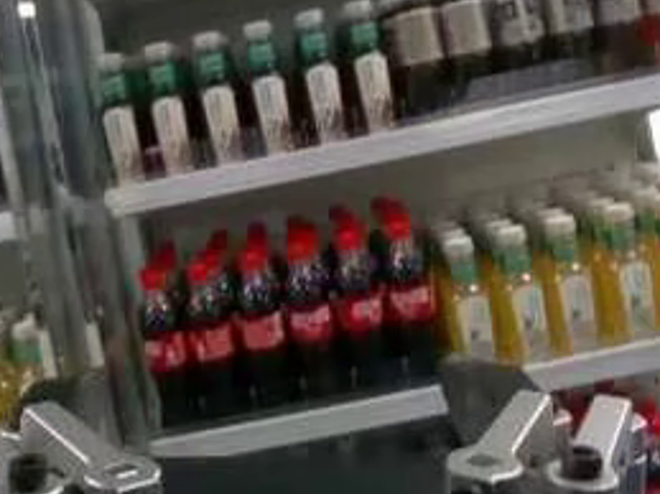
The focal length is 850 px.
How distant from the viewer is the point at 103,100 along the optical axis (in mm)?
1181

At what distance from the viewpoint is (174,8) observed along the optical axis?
1396 mm

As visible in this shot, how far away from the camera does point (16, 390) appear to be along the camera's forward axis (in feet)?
3.893

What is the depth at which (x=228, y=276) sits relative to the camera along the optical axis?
1.210m

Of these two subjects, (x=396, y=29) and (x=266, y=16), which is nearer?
(x=396, y=29)

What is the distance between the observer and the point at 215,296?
119.1cm

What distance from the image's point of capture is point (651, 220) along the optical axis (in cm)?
119.8

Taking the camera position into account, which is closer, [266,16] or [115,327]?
[115,327]

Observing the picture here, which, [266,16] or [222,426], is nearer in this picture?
[222,426]

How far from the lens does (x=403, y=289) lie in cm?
118.7

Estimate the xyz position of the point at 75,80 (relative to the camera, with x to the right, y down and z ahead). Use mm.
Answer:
(-355, -232, 1139)

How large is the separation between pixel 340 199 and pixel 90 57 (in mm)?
503

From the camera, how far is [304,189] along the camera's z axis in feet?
4.821

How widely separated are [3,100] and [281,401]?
0.557 m

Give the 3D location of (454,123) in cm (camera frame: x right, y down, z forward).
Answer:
(16.7, -16.9, 116.2)

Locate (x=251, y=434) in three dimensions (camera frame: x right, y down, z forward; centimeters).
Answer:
(-11.1, 25.7, 117.4)

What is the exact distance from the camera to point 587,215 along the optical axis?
1239 millimetres

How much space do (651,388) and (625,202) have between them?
0.327 m

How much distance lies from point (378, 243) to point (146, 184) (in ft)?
1.125

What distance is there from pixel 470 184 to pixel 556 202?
19.7cm
